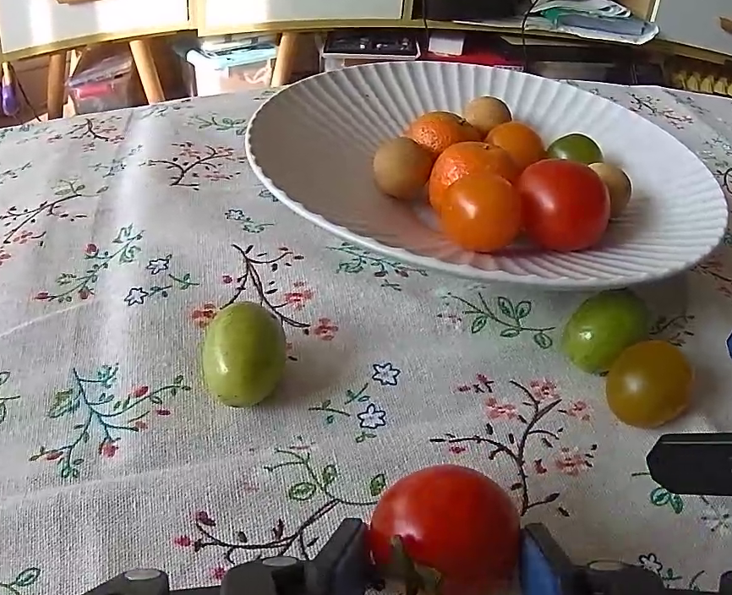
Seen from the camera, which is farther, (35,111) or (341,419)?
(35,111)

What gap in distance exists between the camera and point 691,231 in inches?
8.86

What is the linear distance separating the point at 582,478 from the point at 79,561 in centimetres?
15.0

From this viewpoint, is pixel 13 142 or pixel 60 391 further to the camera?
pixel 13 142

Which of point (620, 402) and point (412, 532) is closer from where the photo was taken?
point (412, 532)

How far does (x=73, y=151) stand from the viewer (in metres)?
0.333

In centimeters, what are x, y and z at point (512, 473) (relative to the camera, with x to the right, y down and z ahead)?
(4.3, 5.2, 17.9)

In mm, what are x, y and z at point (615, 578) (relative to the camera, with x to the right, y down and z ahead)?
(40, 44, 88)

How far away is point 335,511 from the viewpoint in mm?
167

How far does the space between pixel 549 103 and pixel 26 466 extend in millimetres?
302

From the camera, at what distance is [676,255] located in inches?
8.15

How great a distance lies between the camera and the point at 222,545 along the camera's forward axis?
6.20 inches

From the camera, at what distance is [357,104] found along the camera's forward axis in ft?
1.020

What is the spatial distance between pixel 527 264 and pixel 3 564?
19.3 cm

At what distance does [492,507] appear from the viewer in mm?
132

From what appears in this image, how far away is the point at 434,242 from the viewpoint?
23.9cm

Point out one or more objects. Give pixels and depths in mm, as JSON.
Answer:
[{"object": "green tomato", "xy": [243, 354], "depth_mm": 187}, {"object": "flowered bench", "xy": [40, 337], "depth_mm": 214}, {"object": "red tomato", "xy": [445, 536], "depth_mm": 126}]

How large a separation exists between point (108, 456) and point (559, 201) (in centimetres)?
17.6
